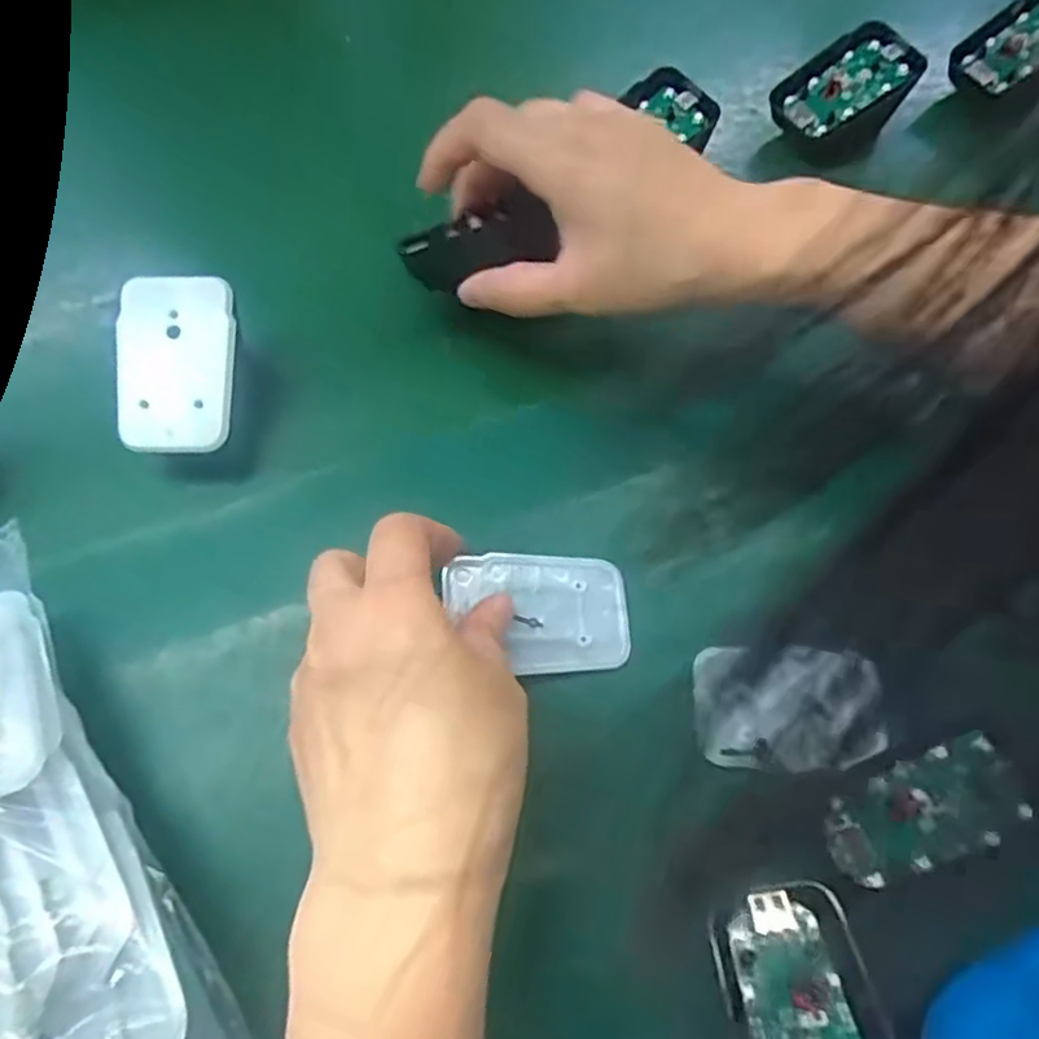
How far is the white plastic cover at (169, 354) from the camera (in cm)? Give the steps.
Opposite edges: (175, 276), (175, 454)
Actual span: about 6.9 cm
Apparent span = 454 - 276 = 178 px
Focal length: about 760 px
Distance from the camera = focal length * actual span / apparent span = 760 * 6.9 / 178 = 29.5 cm
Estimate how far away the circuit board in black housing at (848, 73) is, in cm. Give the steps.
Opposite edges: (784, 129), (906, 41)
Actual span: about 7.7 cm
Apparent span = sqrt((906 - 784)^2 + (129 - 41)^2) = 150 px
Distance from the camera = focal length * actual span / apparent span = 760 * 7.7 / 150 = 39.0 cm
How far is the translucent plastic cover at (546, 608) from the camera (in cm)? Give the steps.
Opposite edges: (442, 604), (627, 604)
Actual span: about 6.9 cm
Apparent span = 627 - 442 = 185 px
Distance from the camera = focal length * actual span / apparent span = 760 * 6.9 / 185 = 28.3 cm
